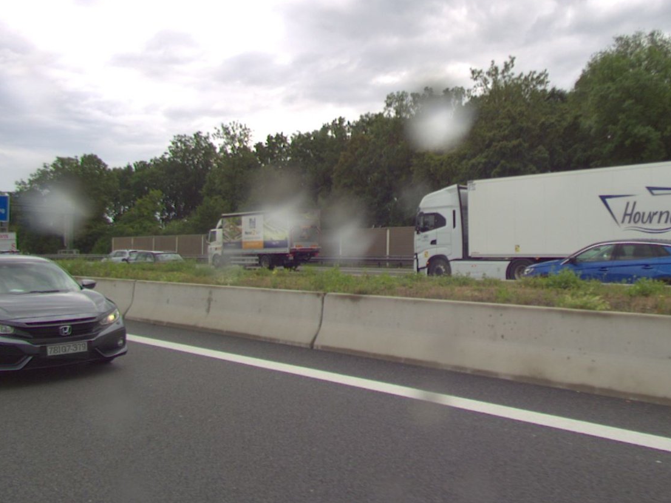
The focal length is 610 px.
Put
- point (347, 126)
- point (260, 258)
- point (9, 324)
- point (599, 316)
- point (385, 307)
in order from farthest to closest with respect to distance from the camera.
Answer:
point (347, 126), point (260, 258), point (9, 324), point (385, 307), point (599, 316)

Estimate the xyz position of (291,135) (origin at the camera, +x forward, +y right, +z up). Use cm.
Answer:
(7996, -570, 1488)

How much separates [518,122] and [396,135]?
546 inches

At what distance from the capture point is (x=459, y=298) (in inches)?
334

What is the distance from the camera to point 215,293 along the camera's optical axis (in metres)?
11.1

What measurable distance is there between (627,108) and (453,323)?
105ft

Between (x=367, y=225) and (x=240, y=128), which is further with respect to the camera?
(x=240, y=128)

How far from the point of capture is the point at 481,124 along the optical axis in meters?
43.3

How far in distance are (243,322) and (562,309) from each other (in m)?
5.63

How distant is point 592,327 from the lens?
600 centimetres

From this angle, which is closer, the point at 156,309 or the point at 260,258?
the point at 156,309

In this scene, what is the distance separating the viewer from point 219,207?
7603cm

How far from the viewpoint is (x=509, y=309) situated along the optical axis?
6.76 meters

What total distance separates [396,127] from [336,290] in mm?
36797

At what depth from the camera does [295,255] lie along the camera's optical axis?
127ft

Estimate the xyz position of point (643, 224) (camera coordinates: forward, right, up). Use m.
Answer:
(18.21, 9.67, 0.81)

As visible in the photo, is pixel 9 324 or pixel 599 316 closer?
pixel 599 316

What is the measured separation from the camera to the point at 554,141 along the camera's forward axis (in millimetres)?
38406

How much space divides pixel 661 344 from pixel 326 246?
3303cm

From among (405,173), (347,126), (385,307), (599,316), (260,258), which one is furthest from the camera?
(347,126)

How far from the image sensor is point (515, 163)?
36385 mm

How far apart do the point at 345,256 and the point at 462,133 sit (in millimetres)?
12795

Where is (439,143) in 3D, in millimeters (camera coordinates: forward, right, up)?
(43581, 7674, 7656)
